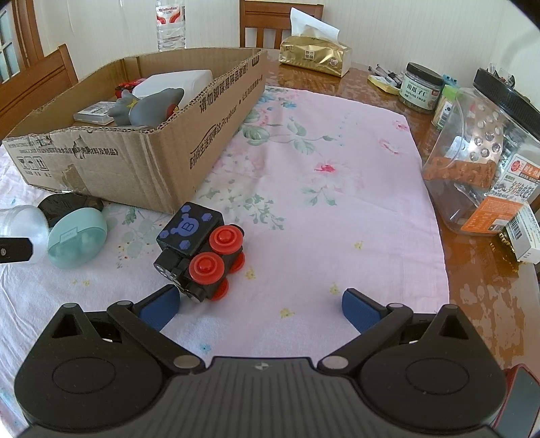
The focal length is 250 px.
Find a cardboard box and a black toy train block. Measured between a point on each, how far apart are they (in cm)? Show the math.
Cardboard box: at (154, 169), depth ≈ 14.4 cm
Black toy train block: at (201, 248), depth ≈ 14.3 cm
Offset across the image ≈ 5.8 cm
Depth offset = 14.4 − 14.3 = 0.1 cm
Straight-line distance = √(offset across the image² + depth offset²) = √(5.8² + 0.1²) = 5.8 cm
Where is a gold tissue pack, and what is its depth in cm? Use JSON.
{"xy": [306, 52], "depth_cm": 38.6}
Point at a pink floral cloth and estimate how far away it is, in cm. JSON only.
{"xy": [319, 178], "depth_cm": 21.6}
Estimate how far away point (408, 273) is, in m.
0.160
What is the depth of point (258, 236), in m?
0.178
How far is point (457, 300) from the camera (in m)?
0.146
